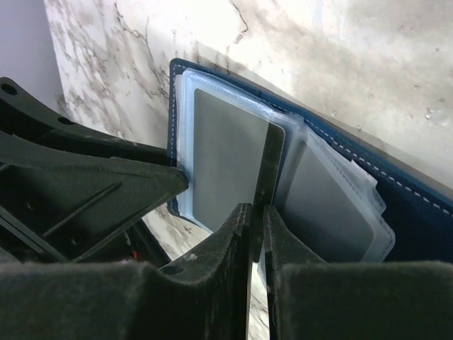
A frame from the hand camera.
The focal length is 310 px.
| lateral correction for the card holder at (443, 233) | Right 59 millimeters. |
